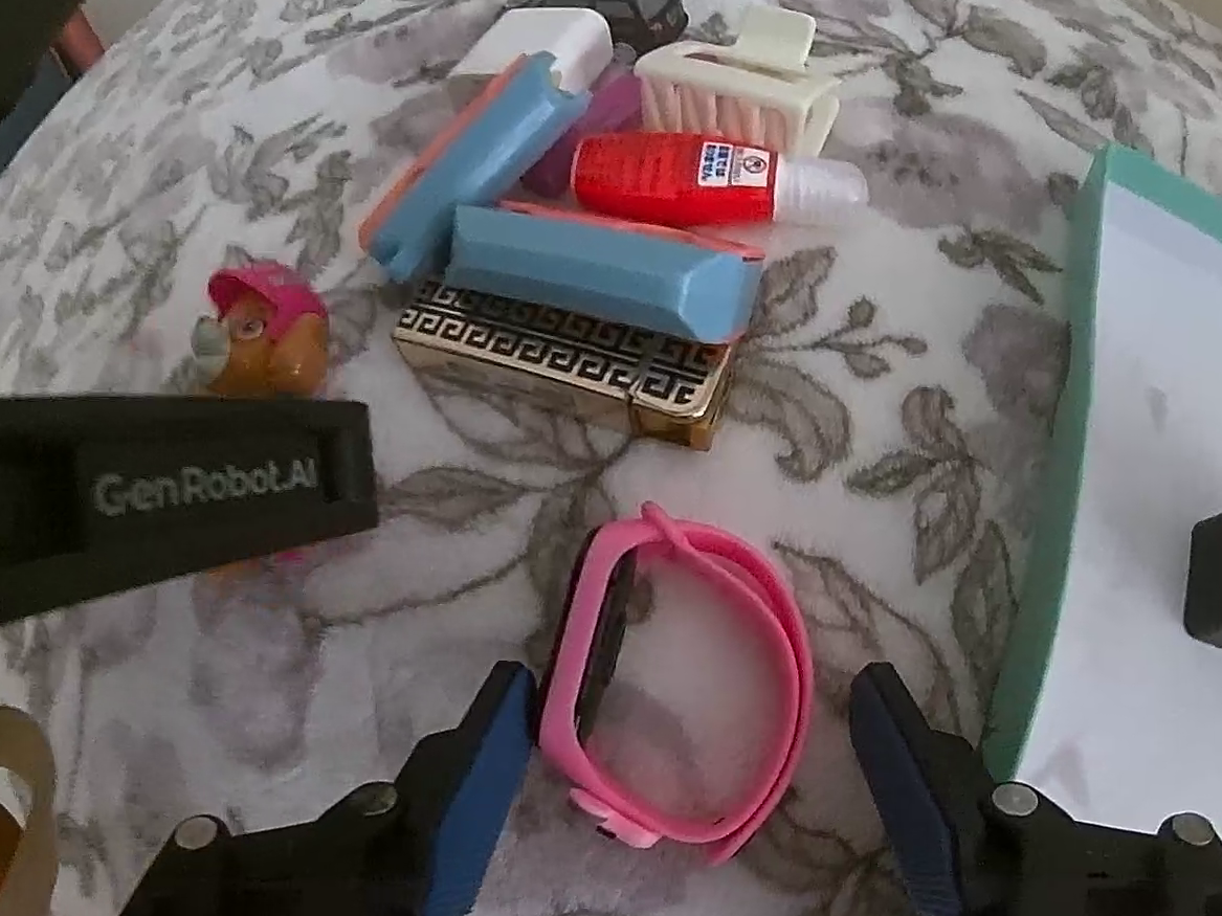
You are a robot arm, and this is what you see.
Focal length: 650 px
Planning a pinch grasp: is the pink wristband near (x=594, y=623) narrower than the 2 cm finger gap?
A) Yes
B) No
B
Range to the gold patterned box near (x=640, y=382)?
A) 23.0 cm
B) 13.1 cm
B
